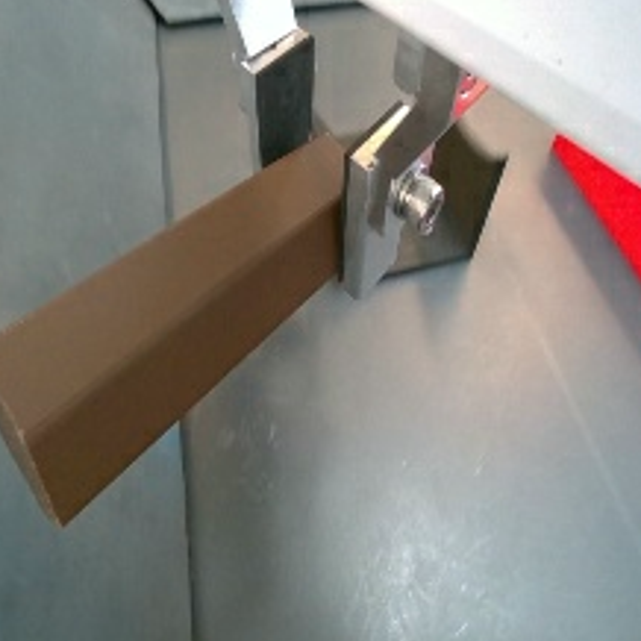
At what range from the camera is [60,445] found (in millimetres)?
82

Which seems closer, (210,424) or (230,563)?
(230,563)

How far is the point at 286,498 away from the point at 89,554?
0.349ft

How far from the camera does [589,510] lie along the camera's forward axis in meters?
0.274

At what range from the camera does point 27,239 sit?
244 mm

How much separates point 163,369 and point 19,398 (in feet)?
0.088

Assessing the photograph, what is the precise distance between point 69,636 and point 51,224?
0.551ft

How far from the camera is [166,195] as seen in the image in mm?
368

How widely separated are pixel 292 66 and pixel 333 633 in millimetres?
206

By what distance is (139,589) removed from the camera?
0.697 feet

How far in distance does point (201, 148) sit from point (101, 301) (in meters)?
0.327

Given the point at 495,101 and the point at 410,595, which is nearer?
the point at 410,595

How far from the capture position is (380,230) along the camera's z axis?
0.122m

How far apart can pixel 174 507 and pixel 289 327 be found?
118 mm

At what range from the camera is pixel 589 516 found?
0.272 m

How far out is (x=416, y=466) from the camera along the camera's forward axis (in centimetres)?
28.0

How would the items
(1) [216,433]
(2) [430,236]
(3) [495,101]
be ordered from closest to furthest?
(1) [216,433], (2) [430,236], (3) [495,101]

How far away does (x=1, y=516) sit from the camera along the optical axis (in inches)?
7.12

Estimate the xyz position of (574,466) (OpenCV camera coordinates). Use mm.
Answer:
(155, 67, 286)

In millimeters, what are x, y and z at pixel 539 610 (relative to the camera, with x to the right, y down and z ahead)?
(116, 115, 248)

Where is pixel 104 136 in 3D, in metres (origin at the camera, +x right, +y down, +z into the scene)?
(-0.159, -0.102, 0.328)

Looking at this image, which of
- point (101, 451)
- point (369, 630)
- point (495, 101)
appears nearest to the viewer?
point (101, 451)

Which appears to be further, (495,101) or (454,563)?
(495,101)
